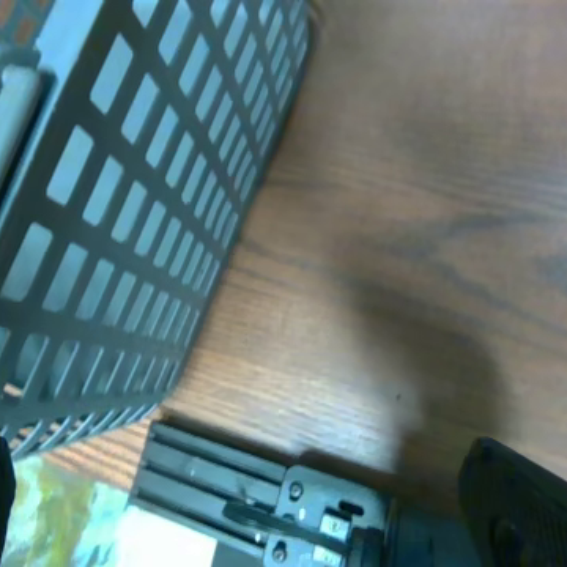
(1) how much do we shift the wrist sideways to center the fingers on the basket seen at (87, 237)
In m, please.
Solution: 0.049 metres to the left
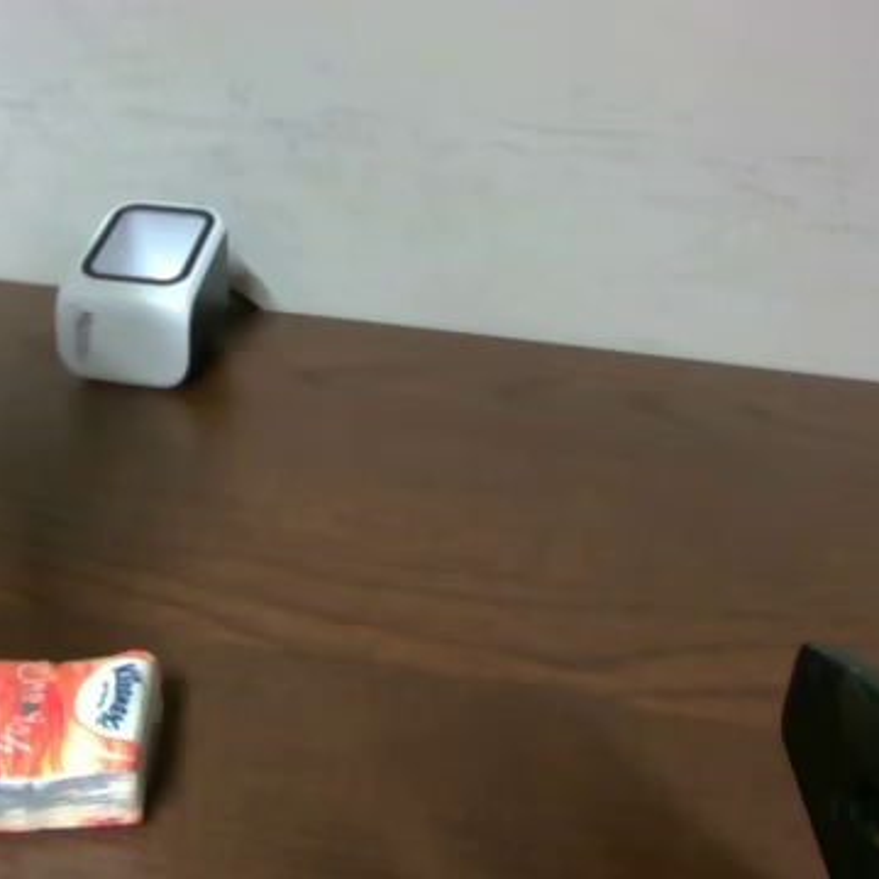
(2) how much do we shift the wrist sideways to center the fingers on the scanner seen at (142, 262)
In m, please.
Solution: 0.148 metres to the left
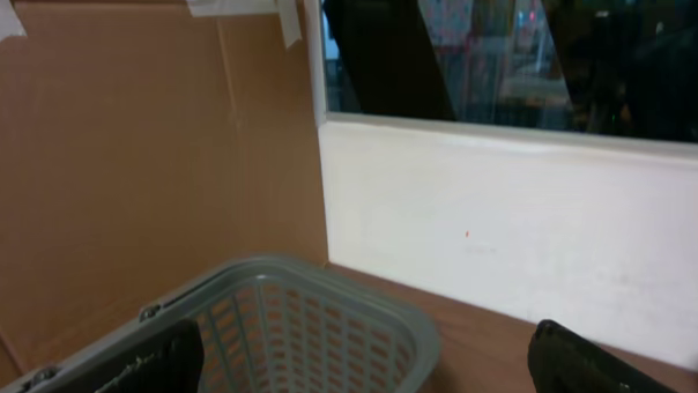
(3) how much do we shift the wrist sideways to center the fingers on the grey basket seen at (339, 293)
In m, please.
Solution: 0.029 metres to the left
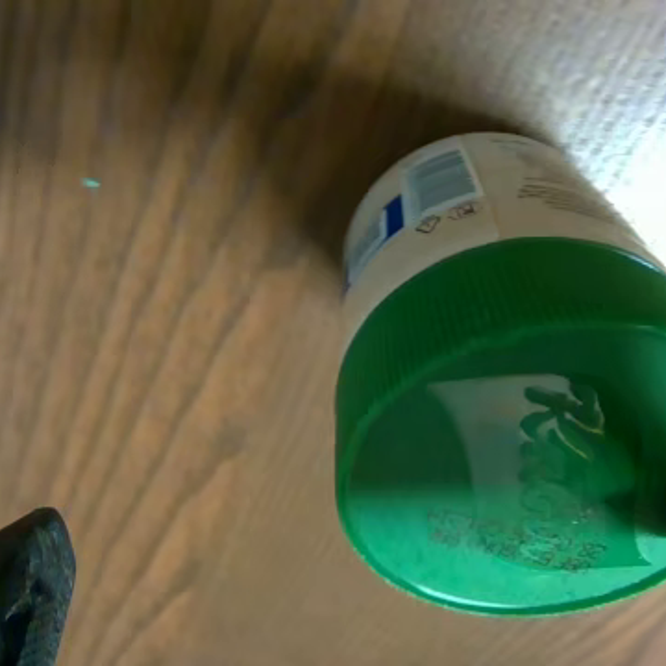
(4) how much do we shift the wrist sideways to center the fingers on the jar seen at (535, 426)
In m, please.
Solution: 0.026 metres to the right
